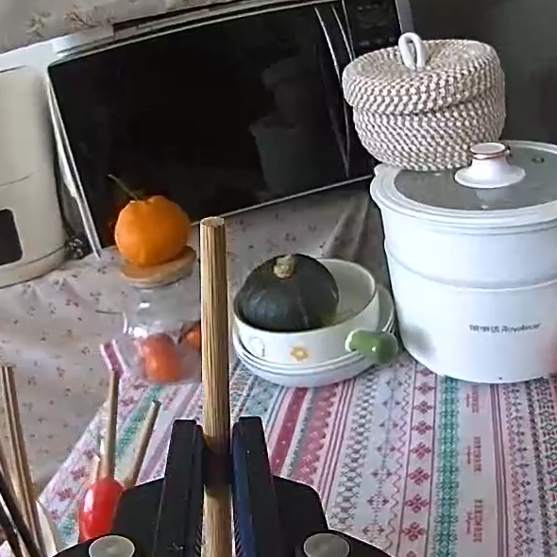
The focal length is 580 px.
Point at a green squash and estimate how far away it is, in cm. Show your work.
Pixel: (287, 294)
Edges: (286, 254), (286, 332)
Span in the image = 332 - 254 = 78 px
Physical span ~ 7.6 cm
Distance from the camera = focal length * physical span / span in the image = 580 * 7.6 / 78 = 56.5 cm
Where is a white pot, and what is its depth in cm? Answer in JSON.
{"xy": [481, 243], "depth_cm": 42.5}
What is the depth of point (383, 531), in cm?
39.2
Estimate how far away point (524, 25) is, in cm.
64.9
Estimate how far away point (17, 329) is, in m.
0.77
